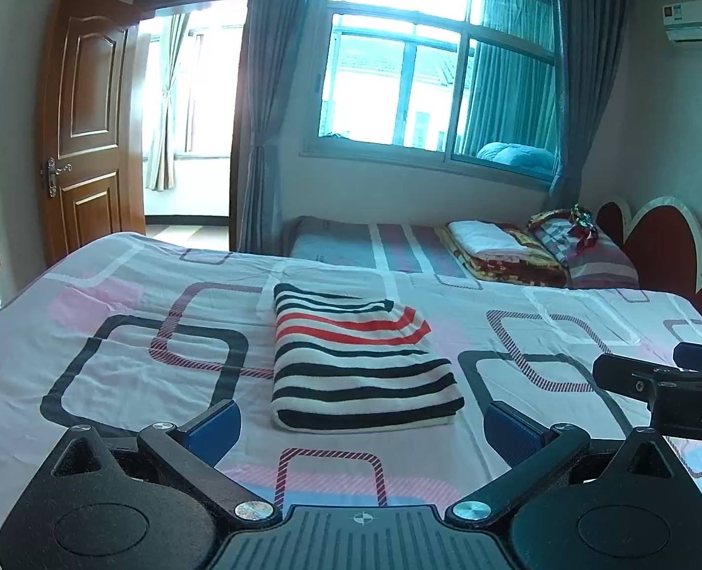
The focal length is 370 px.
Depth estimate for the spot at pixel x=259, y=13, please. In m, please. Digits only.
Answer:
1.57
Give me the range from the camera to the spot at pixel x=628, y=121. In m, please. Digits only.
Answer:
1.82
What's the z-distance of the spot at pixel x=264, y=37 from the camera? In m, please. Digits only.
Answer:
1.64
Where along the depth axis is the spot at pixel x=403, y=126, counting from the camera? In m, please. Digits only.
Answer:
2.17
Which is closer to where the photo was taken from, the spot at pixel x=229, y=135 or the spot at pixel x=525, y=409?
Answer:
spot at pixel x=525, y=409
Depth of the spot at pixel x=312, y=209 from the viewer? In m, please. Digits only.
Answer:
2.19
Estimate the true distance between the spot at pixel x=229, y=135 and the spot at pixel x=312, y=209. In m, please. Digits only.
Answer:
1.86
